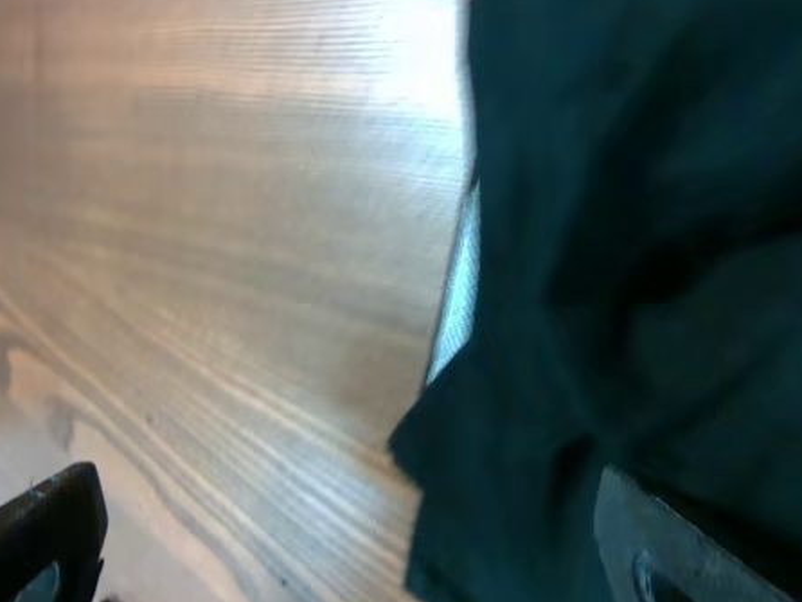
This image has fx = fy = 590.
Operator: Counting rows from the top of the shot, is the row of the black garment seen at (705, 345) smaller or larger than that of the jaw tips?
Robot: smaller
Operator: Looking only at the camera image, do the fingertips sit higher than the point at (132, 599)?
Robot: yes
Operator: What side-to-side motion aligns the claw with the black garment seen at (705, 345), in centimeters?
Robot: 9.4 cm right
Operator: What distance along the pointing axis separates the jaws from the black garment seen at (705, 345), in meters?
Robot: 0.067 m
